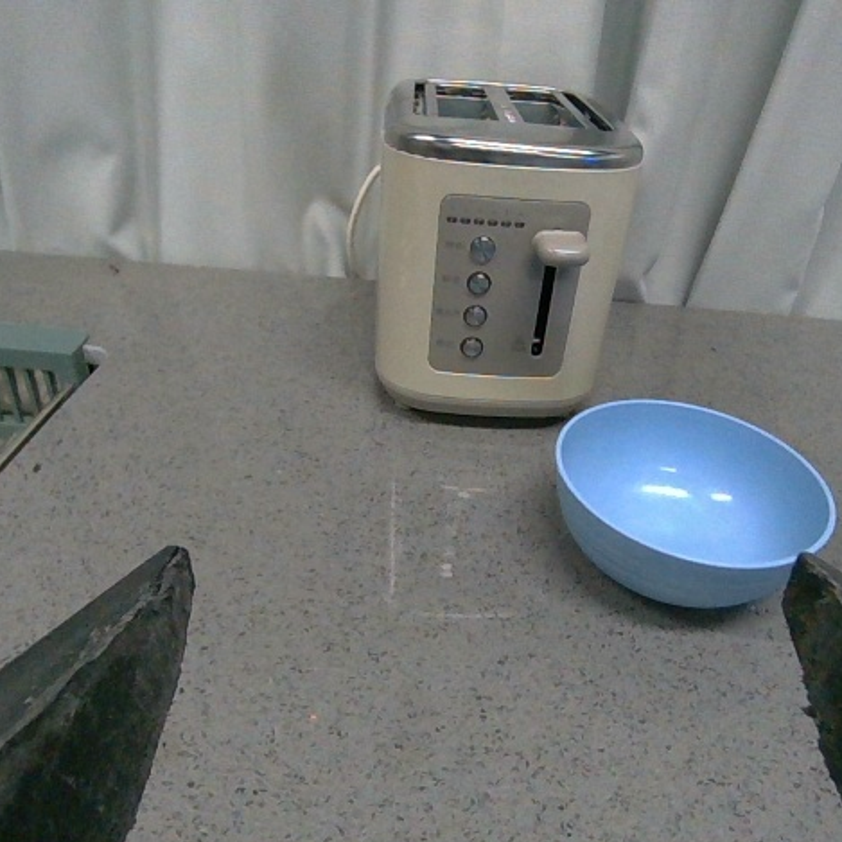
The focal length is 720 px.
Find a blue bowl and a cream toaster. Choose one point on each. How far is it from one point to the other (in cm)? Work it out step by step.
Blue bowl: pixel (693, 507), depth ≈ 41.9 cm
Cream toaster: pixel (507, 178), depth ≈ 40.0 cm
Offset in the image plane ≈ 21.7 cm
Depth offset = 41.9 − 40.0 = 1.9 cm
Total distance = √(offset in the image plane² + depth offset²) = √(21.7² + 1.9²) = 21.8 cm
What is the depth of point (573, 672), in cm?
32.5
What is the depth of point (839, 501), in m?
0.451
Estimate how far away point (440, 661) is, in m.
0.326
